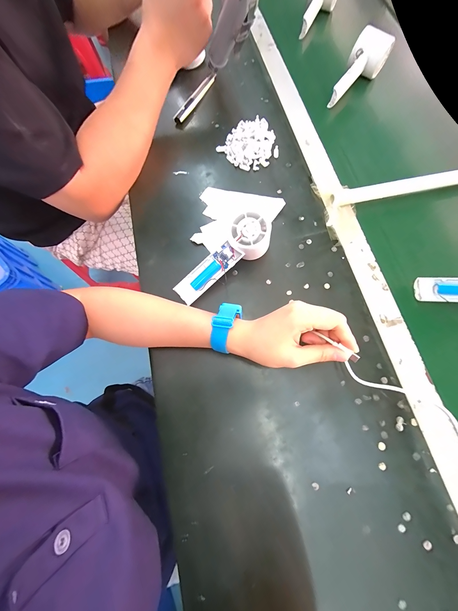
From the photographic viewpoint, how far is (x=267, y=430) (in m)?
0.281

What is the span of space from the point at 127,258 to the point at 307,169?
1.462 ft

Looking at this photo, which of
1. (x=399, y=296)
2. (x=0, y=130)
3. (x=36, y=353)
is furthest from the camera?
(x=399, y=296)

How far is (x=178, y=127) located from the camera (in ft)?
1.418

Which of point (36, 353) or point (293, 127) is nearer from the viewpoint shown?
point (36, 353)

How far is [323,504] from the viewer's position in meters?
0.262

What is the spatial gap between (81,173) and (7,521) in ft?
1.220

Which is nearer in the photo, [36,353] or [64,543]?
[64,543]

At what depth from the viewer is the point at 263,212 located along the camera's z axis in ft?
1.168

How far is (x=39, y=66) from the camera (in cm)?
45.5

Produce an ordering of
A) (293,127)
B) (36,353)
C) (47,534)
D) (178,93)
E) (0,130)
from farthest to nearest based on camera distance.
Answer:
(178,93)
(293,127)
(0,130)
(36,353)
(47,534)

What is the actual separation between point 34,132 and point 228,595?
0.554 m

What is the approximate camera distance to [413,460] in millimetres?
263

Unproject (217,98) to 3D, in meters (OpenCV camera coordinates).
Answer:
(-0.024, -0.422, 0.469)

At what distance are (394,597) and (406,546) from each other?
4.8 cm

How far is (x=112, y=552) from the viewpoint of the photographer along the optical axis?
184mm

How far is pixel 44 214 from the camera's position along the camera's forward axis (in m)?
0.486

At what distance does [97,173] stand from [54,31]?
1.116 ft

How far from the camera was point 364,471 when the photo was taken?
0.872 feet

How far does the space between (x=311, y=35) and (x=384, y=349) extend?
751mm

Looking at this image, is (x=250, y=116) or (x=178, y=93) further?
(x=178, y=93)

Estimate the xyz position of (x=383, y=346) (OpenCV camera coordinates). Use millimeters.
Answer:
(200, 53, 298)

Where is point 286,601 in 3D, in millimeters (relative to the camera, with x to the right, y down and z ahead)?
(59, 304, 237)
